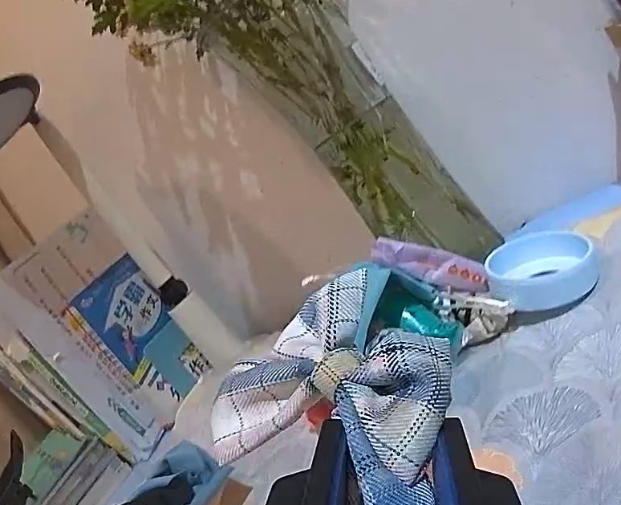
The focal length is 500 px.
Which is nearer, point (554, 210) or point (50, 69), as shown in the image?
point (554, 210)

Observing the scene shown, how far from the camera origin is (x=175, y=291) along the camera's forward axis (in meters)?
0.58

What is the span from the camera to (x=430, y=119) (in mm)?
398

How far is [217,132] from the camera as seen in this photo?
504 millimetres

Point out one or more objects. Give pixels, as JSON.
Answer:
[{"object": "plaid cloth", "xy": [348, 389]}]

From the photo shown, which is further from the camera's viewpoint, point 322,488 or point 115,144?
point 115,144

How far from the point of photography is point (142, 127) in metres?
0.54

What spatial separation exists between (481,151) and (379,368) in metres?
0.31

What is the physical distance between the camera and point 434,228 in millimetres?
386

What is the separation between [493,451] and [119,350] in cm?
48.4

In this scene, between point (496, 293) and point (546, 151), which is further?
point (546, 151)

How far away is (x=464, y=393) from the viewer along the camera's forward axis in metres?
0.26

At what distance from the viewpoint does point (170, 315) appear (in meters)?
0.63

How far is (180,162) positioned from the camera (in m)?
0.54

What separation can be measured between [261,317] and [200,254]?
0.354 feet

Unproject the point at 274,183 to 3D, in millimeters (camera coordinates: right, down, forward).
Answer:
(-38, -71, 507)

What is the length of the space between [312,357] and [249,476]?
0.20 meters

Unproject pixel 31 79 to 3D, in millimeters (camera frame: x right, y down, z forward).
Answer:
(-308, -191, 453)
